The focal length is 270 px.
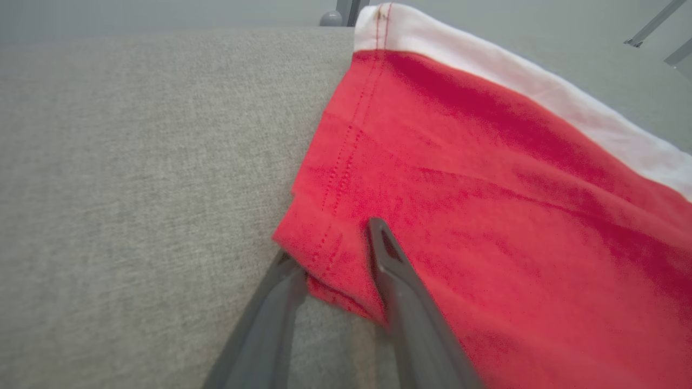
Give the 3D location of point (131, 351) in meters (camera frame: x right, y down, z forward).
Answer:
(-0.060, 0.041, 0.070)

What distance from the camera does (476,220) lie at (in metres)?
0.107

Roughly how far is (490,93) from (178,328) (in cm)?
16.2

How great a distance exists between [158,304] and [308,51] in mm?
159

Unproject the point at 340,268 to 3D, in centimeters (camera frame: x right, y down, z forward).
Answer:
(-0.2, 2.1, 8.7)

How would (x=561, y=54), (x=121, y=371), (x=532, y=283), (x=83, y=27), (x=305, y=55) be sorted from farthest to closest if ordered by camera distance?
1. (x=83, y=27)
2. (x=561, y=54)
3. (x=305, y=55)
4. (x=532, y=283)
5. (x=121, y=371)

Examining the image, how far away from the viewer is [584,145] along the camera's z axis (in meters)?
0.129

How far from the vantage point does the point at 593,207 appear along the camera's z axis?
117mm

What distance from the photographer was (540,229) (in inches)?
4.38

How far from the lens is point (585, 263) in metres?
0.107

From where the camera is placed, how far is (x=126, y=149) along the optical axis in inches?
4.03

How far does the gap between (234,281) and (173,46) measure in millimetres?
144

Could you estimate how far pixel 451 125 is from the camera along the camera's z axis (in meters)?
0.134

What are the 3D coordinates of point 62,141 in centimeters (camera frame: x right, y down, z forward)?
(-11.3, -2.6, 9.9)

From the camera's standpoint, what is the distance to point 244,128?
11.9 cm

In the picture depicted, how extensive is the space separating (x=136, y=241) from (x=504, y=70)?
17.7cm

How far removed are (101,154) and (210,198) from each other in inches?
1.90

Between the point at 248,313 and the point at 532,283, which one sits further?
the point at 532,283

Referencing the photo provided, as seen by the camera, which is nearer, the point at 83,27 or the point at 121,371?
the point at 121,371

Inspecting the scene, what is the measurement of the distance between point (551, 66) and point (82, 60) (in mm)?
340

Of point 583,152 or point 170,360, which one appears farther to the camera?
point 583,152

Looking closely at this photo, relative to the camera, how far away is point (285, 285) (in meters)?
0.076

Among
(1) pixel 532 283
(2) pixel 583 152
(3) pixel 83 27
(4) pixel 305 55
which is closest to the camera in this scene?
(1) pixel 532 283
